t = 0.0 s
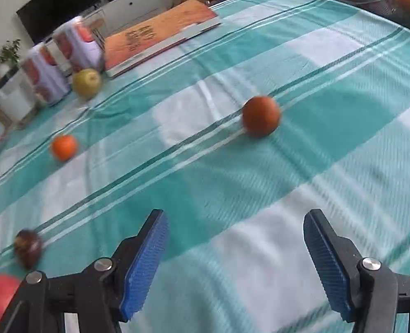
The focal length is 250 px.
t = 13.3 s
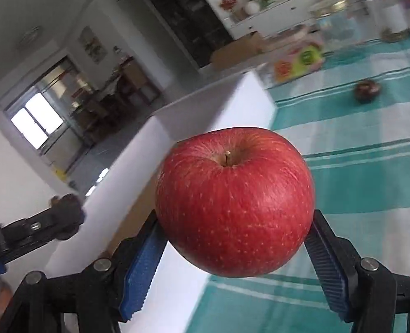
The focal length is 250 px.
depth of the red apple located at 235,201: 8 centimetres
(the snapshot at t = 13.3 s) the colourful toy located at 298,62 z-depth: 50 centimetres
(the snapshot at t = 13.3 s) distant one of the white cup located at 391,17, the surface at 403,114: the white cup located at 391,17
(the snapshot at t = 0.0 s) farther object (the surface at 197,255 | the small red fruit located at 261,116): the small red fruit located at 261,116
